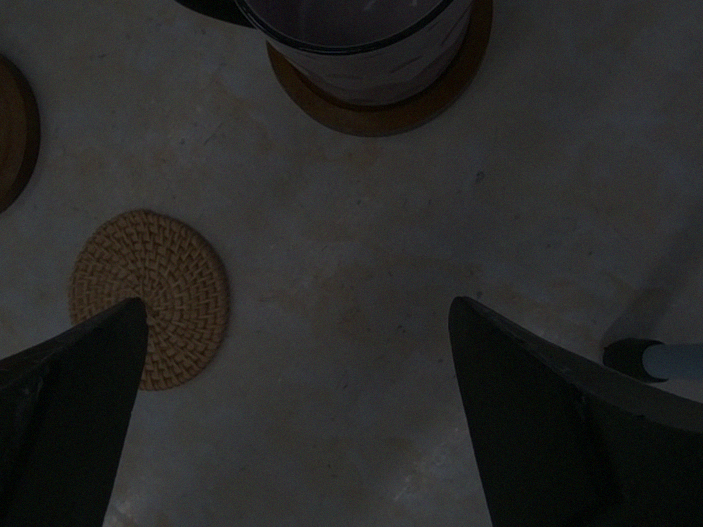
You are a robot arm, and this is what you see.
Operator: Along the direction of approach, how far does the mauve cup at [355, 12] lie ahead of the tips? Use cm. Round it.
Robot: 17
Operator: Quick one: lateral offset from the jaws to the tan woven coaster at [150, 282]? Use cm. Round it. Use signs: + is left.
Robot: 8
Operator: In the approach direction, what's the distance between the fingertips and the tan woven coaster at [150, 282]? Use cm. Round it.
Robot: 9
